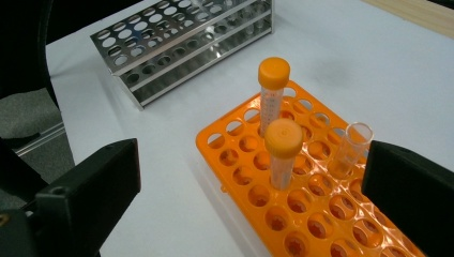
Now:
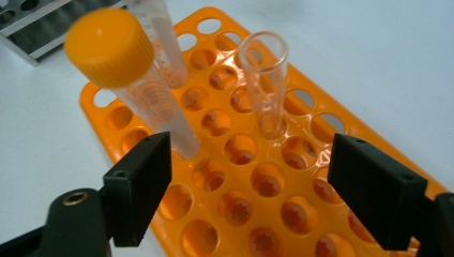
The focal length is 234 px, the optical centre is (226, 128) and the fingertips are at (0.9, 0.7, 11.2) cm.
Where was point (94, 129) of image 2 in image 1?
[209, 163]
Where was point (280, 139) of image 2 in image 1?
[347, 180]
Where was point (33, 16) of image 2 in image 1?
[151, 78]
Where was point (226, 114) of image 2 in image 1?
[305, 159]
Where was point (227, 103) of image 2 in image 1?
[305, 152]
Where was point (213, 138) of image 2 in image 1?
[299, 176]
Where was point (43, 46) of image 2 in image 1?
[149, 97]
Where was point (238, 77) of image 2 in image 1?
[312, 134]
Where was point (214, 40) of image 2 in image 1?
[292, 104]
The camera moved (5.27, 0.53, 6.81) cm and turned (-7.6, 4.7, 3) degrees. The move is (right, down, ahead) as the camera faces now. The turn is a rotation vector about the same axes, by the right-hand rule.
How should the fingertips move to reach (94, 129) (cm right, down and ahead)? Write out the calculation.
In image 1: (209, 163)
Lens distortion: small
Without the rotation = (209, 163) rotated by (7.6, -4.7, -3) degrees = (191, 133)
Shift in x = 191 - 94 = 97 px
Pixels from centre = 191 - 226 = -35 px
Depth = (focal length · move right - pixels from centre · move ahead) / shift = (234 · 5.27 - (-35) · 6.81) / 97 = (1233.18 - (-238.35)) / 97 = 1471.53 / 97 = 15.2 cm
Right of the camera = (x - centre x) · depth / focal length = (94 - 226) · 15.2 / 234 = -8.6 cm
Down from the camera = (y - centre y) · depth / focal length = (129 - 128) · 15.2 / 234 = 0.1 cm
Offset = (right, down, depth) - fingertips = (-8.6, 0.1, 15.2) - (0.9, 0.7, 11.2) = (-9.5, -0.6, 4.0) cm
Would the fingertips close on that exact spot? no
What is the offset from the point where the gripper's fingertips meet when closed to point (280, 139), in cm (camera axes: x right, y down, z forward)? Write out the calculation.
In image 1: (347, 180)
Lens distortion: small
Without the rotation = (347, 180) rotated by (7.6, -4.7, -3) degrees = (323, 141)
Shift in x = 323 - 280 = 43 px
Pixels from centre = 323 - 226 = 97 px
Depth = (focal length · move right - pixels from centre · move ahead) / shift = (234 · 5.27 - 97 · 6.81) / 43 = (1233.18 - 660.57) / 43 = 572.61 / 43 = 13.3 cm
Right of the camera = (x - centre x) · depth / focal length = (280 - 226) · 13.3 / 234 = 3.1 cm
Down from the camera = (y - centre y) · depth / focal length = (139 - 128) · 13.3 / 234 = 0.6 cm
Offset = (right, down, depth) - fingertips = (3.1, 0.6, 13.3) - (0.9, 0.7, 11.2) = (2.2, -0.1, 2.1) cm
Would the fingertips close on that exact spot? no
